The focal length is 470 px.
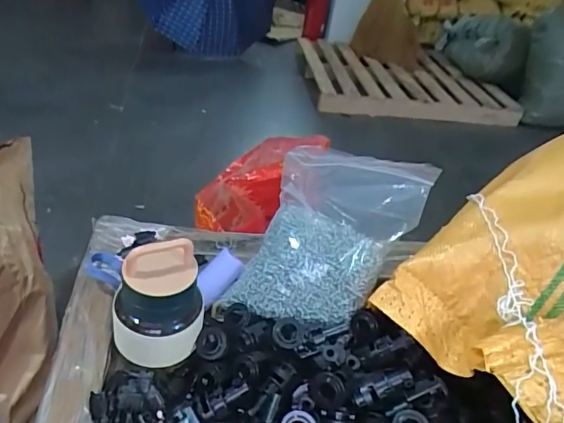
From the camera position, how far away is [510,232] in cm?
42.1

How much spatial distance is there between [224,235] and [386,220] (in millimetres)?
183

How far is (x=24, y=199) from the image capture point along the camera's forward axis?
2.942ft

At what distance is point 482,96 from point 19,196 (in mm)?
2466

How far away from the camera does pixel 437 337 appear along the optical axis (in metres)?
0.42

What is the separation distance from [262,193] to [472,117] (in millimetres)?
2095

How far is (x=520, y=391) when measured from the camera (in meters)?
0.34

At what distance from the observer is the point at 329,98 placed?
270.2 centimetres

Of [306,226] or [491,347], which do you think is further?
[306,226]

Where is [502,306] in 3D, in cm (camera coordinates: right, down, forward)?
(18.5, 8.0, 40.5)

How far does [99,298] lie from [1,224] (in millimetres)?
461

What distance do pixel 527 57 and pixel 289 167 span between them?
2.42 metres

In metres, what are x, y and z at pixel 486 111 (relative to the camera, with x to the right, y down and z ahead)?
(1.100, -0.538, 2.595)

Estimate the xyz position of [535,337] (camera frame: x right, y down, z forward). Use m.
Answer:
(0.190, 0.095, 0.364)

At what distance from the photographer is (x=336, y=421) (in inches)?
14.05

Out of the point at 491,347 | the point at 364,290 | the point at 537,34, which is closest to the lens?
the point at 491,347

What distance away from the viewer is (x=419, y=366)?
1.365 ft

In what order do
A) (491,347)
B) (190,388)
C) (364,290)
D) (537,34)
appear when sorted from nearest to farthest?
(491,347)
(190,388)
(364,290)
(537,34)

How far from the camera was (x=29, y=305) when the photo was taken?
2.745ft

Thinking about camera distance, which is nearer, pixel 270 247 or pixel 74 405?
pixel 74 405

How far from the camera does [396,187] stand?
487mm

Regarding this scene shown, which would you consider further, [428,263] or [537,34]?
[537,34]

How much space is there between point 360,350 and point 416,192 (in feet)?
0.57
